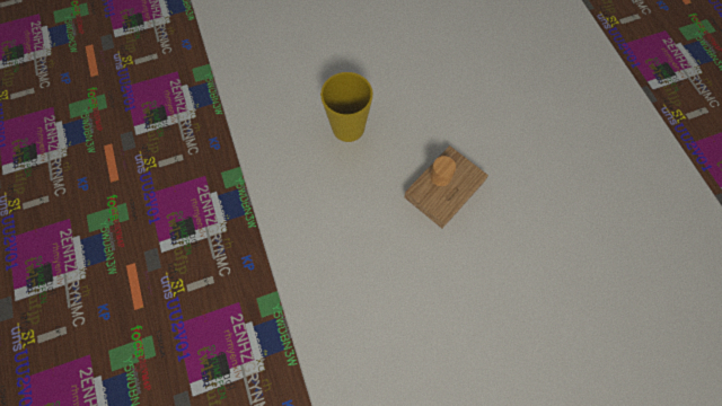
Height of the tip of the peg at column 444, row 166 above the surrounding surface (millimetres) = 32
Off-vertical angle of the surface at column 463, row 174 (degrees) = 90
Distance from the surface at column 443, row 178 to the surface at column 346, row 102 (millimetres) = 180
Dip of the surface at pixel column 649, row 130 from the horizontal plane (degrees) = 0
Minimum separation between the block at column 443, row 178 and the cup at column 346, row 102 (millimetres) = 104
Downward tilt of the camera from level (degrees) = 69
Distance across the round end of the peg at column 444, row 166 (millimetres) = 29
